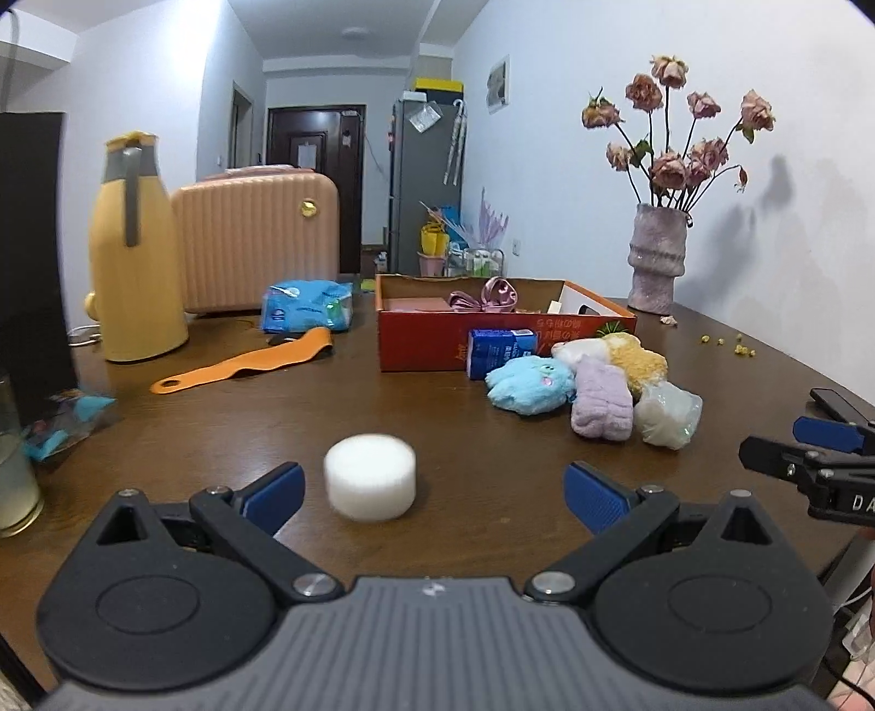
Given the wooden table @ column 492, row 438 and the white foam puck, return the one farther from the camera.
wooden table
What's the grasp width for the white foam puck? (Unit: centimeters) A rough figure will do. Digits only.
6
